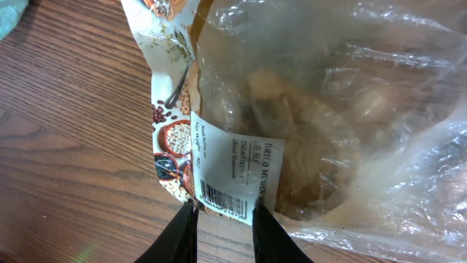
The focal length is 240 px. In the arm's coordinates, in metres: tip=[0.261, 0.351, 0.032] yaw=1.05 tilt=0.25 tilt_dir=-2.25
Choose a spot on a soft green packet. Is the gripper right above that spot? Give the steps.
Soft green packet: pixel (12, 14)
Spot straight below the gripper: (249, 167)
Error right in the picture ≈ -0.121 m
Error up in the picture ≈ 0.076 m
Picture right, in the arm's axes = (cos(yaw), sin(yaw)) = (cos(1.05), sin(1.05)) = (0.498, 0.867)
Picture up, in the arm's axes = (-sin(yaw), cos(yaw)) = (-0.867, 0.498)
Move = error right × picture right + error up × picture up = -0.121 × (0.498, 0.867) + 0.076 × (-0.867, 0.498) = (-0.126, -0.067) m
Goal = tip + move = (0.261, 0.351) + (-0.126, -0.067) = (0.135, 0.284) m
Distance to move = √((-0.126)² + (-0.067)²) = 0.143 m
Lined up (within 0.02 m)? 0.143 ≥ 0.02, so no
